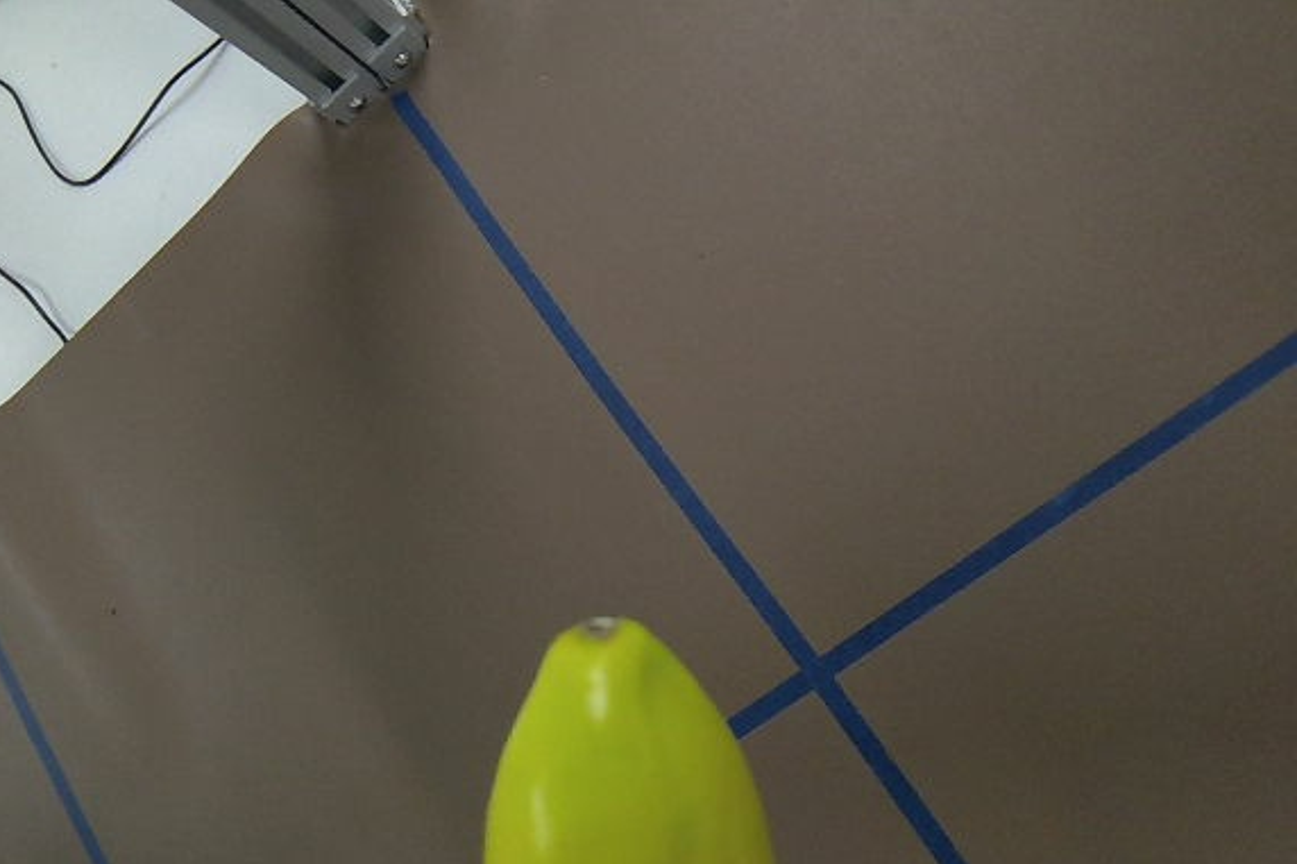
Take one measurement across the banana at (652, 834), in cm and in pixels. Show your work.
Physical span ~ 3.7 cm
Edge pixels: (486, 834), (767, 834)
Span in pixels = 767 - 486 = 281 px
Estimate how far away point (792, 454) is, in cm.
47.3
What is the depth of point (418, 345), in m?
0.541
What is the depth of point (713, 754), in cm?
13.5
